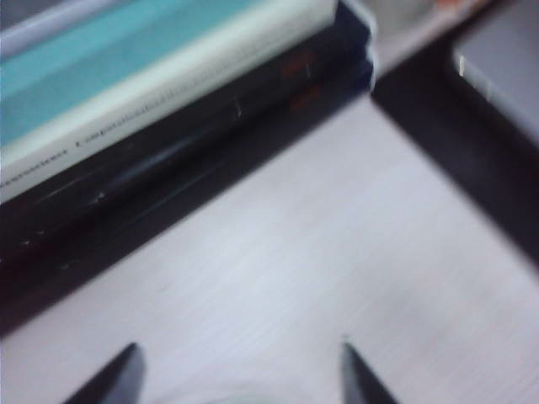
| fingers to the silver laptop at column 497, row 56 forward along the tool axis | 22.1 centimeters. |
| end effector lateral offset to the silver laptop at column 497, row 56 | 16.1 centimeters to the right. |
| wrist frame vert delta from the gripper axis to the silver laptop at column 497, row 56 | 3.9 centimeters up. |
